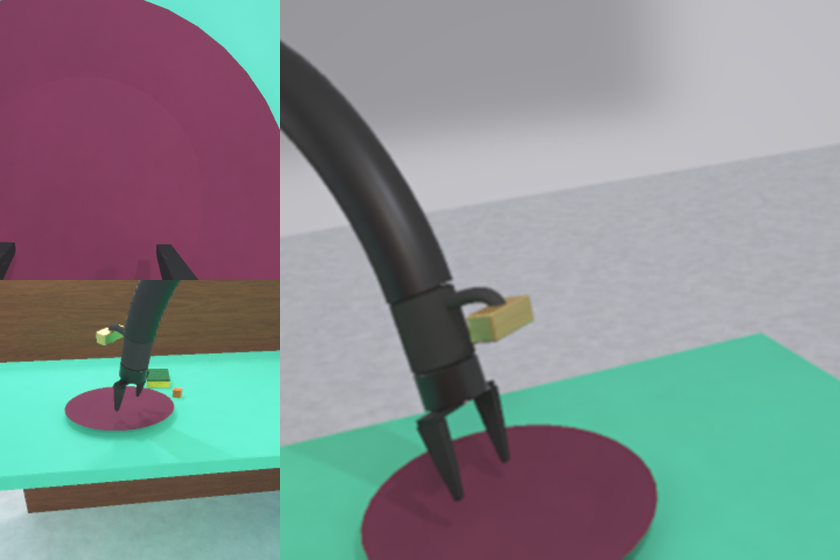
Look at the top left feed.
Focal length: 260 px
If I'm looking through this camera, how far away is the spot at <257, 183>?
I'd estimate 17.8 centimeters.
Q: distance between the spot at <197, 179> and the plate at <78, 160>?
Approximately 7.9 centimeters.
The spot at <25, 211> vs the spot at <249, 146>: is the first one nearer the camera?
Yes
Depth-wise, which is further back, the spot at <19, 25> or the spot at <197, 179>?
My answer is the spot at <197, 179>.
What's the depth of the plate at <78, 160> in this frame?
I'd estimate 16.0 centimeters.
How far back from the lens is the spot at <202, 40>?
Its depth is about 17.9 centimeters.
